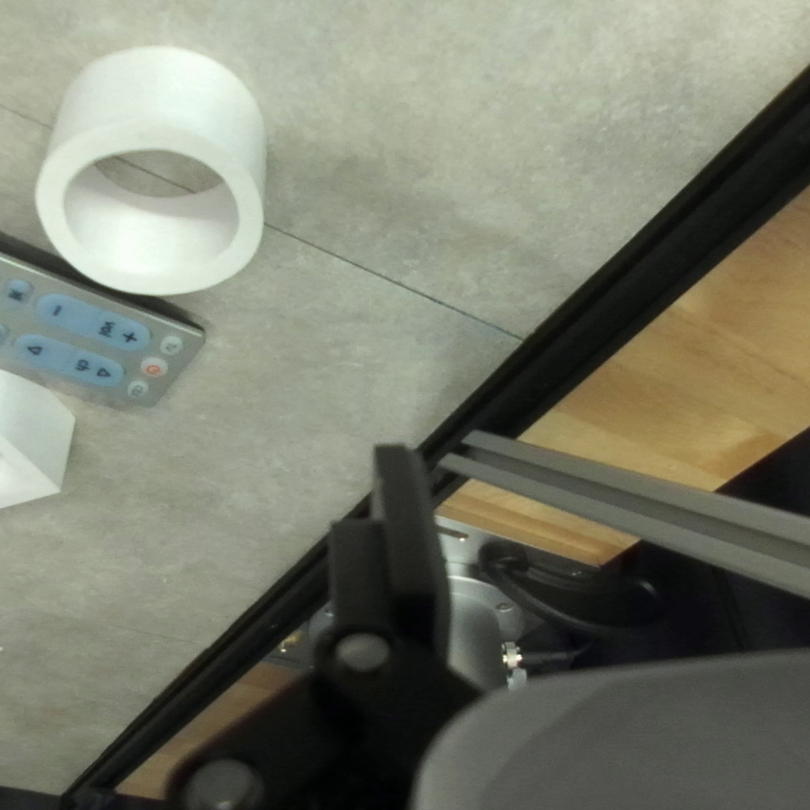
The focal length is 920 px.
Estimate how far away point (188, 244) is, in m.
0.295
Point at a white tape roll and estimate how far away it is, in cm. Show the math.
Position in the image: (152, 100)
Opposite edges: (145, 293), (157, 46)
Apparent size = √((157 − 145)² + (293 − 46)²) = 247 px
Actual size ≈ 7.2 cm
Distance from the camera = focal length × actual size ÷ apparent size = 920 × 7.2 ÷ 247 = 26.8 cm
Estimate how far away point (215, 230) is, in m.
0.300
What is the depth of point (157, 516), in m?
0.463
